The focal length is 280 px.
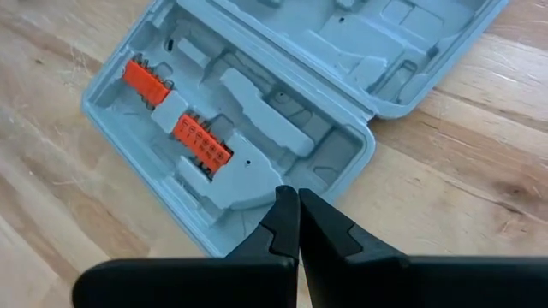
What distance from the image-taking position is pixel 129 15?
25.5 cm

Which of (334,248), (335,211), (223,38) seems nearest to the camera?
(334,248)

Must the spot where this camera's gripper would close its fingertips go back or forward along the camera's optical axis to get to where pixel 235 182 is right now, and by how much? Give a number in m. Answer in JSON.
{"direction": "forward", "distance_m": 0.071}

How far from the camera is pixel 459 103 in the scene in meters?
0.17

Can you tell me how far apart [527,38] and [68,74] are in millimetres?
363

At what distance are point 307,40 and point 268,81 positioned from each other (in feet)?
0.12

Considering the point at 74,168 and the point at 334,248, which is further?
the point at 74,168

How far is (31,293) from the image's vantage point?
0.793 feet

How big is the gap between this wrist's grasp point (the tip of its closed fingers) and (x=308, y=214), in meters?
0.03

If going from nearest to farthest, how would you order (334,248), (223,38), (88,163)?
(334,248)
(223,38)
(88,163)

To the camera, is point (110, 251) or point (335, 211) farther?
point (110, 251)

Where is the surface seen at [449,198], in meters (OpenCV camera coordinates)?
(0.102, 0.026, 0.161)

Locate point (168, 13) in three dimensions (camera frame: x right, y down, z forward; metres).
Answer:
(-0.083, -0.110, 0.215)

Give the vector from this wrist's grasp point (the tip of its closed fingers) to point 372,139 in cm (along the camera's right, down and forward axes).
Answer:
(4.4, -2.7, 4.6)

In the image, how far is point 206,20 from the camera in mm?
202

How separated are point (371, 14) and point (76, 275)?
303 millimetres

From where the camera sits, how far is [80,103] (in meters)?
0.26

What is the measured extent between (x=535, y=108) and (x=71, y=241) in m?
0.35

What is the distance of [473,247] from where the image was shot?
15.4 centimetres

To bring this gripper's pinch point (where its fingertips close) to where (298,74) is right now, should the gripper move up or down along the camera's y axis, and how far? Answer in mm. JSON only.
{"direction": "up", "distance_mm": 68}

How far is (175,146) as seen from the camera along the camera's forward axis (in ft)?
0.69

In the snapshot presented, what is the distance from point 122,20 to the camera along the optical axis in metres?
0.26

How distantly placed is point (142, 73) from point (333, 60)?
146mm

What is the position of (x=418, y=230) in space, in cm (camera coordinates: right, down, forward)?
(8.5, 4.5, 16.3)

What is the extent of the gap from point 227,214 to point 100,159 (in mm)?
136

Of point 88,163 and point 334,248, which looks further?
point 88,163

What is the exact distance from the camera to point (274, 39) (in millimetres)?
183
